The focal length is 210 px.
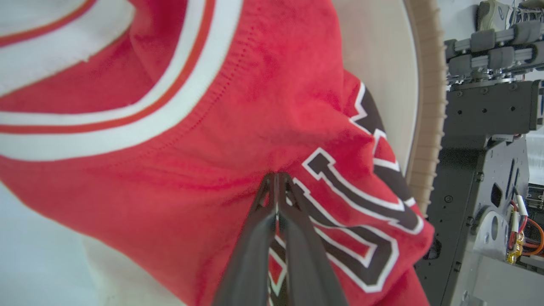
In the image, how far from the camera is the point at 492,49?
0.647 feet
